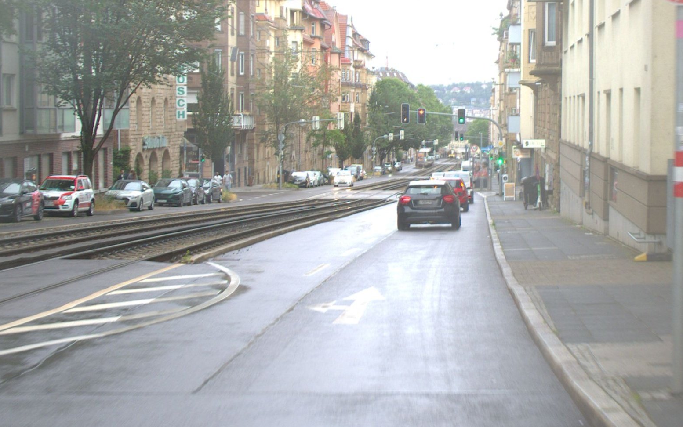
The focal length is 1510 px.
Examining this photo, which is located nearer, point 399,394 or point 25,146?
point 399,394

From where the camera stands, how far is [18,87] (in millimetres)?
64331

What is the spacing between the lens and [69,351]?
1225 cm

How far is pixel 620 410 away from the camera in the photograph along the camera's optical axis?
8.45 metres

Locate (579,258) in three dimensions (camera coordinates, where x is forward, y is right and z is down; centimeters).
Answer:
(2323, 368, 68)

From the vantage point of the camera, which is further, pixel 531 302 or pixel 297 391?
pixel 531 302

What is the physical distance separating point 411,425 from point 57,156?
63.1m

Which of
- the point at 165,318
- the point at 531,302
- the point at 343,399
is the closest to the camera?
the point at 343,399

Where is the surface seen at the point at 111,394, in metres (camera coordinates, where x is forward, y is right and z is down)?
(9.86, -1.50, 1.17)

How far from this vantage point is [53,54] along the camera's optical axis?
5886cm

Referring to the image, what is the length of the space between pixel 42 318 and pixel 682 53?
40.3ft

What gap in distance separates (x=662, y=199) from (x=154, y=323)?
11.4 m

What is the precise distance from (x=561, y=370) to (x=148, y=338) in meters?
4.14

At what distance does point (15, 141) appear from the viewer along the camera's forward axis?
207 ft

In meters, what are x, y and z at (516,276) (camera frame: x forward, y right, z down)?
(20.72, 2.41, 0.87)

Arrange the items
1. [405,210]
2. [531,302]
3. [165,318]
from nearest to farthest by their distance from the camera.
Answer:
[165,318], [531,302], [405,210]

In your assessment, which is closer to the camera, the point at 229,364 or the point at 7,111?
the point at 229,364

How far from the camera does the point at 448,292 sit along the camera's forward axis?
18022mm

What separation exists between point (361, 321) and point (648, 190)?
1244 cm

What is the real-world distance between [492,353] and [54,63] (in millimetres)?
50082

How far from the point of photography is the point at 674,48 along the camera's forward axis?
23288 millimetres

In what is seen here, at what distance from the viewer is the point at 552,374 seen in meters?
10.5

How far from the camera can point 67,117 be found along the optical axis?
69.0 metres
